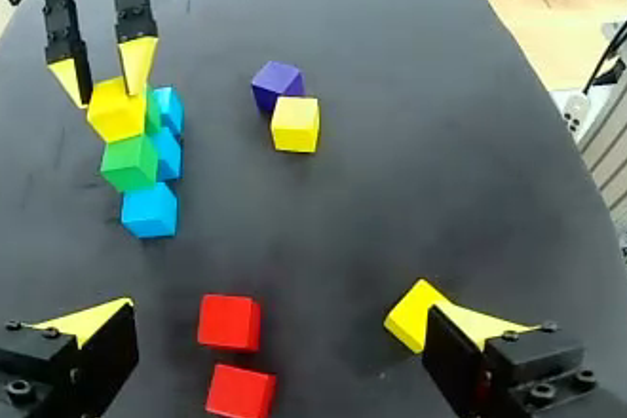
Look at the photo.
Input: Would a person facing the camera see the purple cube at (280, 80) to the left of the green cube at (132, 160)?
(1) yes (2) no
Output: 1
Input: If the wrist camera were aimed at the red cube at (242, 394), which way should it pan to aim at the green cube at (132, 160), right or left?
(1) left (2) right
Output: 1
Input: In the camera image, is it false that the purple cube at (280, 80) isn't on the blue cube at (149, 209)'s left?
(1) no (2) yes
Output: 1
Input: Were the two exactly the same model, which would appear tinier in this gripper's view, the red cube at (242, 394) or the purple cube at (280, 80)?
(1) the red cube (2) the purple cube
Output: 2
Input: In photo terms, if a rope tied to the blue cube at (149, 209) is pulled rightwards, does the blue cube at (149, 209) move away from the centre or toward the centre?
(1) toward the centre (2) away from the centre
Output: 1
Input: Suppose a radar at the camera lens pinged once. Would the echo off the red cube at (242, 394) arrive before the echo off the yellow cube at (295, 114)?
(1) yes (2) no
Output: 1
